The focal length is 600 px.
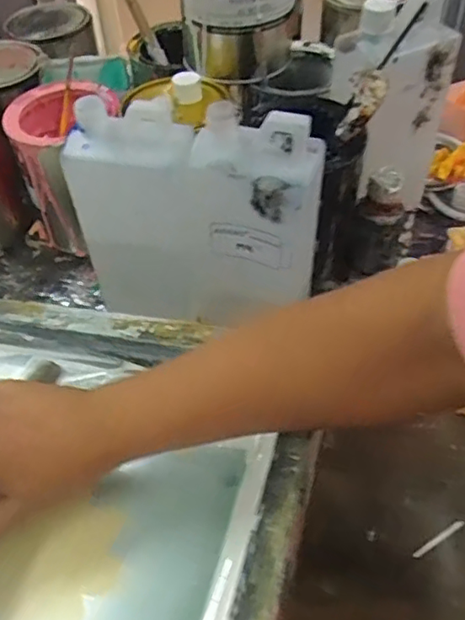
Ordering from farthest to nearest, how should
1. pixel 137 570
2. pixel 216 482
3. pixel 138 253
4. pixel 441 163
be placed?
pixel 441 163 → pixel 138 253 → pixel 216 482 → pixel 137 570

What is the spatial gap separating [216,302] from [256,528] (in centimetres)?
22.7

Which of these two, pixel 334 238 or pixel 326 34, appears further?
pixel 326 34

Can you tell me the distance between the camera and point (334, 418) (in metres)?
0.358

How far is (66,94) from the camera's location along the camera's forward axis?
587mm

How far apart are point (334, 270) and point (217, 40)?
0.243 metres

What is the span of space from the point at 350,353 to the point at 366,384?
0.069 feet

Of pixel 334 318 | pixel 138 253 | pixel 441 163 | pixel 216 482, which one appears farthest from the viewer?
pixel 441 163

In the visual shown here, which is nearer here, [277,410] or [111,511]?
[277,410]

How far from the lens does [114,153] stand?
446mm

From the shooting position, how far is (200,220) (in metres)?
0.474

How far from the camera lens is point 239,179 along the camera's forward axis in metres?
0.432

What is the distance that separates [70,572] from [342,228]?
0.364 m

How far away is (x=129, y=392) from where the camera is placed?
37.7cm

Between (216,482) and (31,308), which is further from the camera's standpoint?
(31,308)

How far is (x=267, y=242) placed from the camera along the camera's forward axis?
1.549 feet

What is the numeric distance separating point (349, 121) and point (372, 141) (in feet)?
0.325

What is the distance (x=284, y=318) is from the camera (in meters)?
0.344

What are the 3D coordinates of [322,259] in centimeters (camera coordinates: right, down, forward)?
(8.4, -4.8, 56.9)

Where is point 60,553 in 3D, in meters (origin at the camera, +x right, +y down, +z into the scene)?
(-0.120, 0.169, 0.412)

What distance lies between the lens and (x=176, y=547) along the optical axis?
1.358 ft

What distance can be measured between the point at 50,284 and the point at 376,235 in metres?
0.339

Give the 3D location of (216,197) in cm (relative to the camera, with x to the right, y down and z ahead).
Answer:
(-1.3, -8.5, 45.1)
